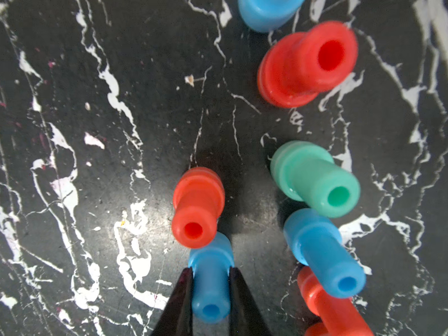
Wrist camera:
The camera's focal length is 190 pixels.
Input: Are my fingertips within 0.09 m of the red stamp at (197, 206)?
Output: yes
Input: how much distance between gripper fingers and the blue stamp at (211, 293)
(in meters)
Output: 0.013 m
